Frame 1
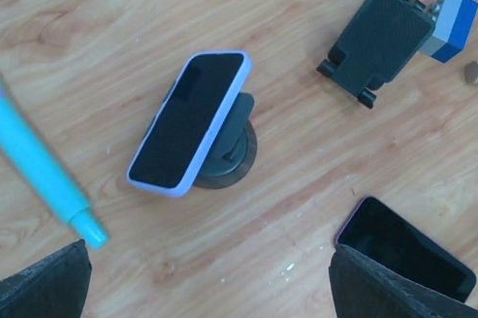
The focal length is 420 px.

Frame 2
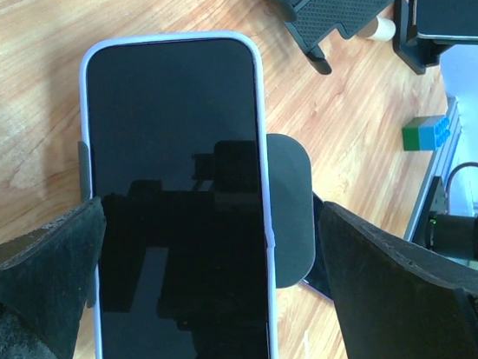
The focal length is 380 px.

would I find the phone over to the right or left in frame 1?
Right
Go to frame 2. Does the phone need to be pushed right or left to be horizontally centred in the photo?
Left
